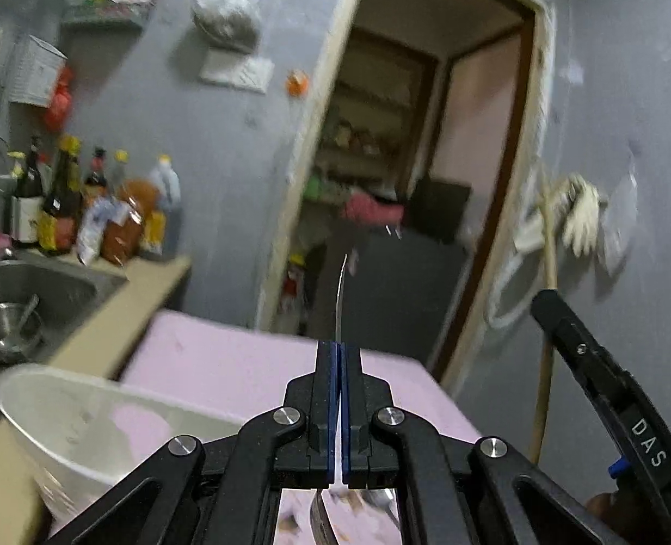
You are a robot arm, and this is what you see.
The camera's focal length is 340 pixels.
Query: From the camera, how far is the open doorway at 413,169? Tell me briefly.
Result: 207.7 centimeters, roughly.
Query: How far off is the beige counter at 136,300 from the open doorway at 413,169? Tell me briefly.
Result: Somewhere around 192.3 centimeters.
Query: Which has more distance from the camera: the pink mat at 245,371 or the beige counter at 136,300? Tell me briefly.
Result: That's the beige counter.
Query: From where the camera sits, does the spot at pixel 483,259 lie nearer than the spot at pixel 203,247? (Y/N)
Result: N
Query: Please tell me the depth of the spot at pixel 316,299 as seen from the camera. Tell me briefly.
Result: That's 180.0 centimeters.
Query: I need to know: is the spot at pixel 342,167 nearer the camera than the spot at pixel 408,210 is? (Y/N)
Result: N
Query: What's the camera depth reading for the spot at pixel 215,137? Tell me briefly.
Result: 75.1 centimeters or so.
